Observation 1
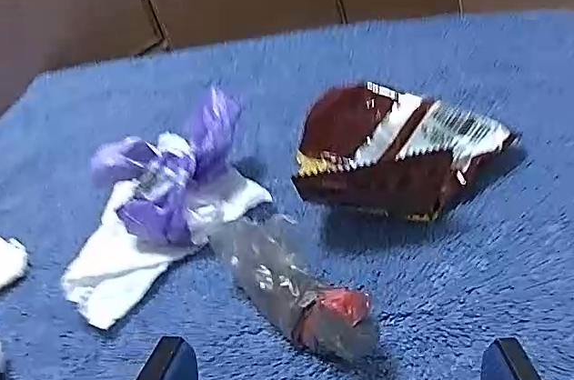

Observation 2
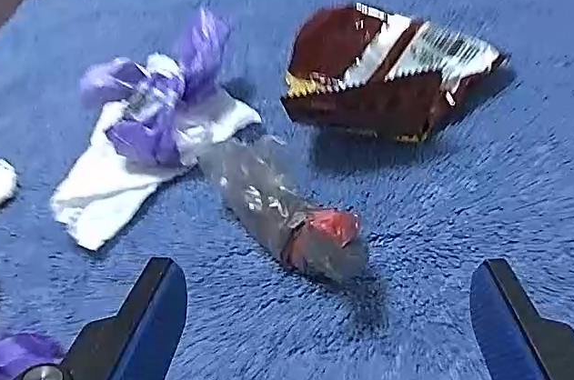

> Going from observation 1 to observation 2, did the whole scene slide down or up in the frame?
up
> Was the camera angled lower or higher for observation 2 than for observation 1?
lower
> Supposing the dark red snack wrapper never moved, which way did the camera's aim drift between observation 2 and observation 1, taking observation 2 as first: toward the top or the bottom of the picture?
the top
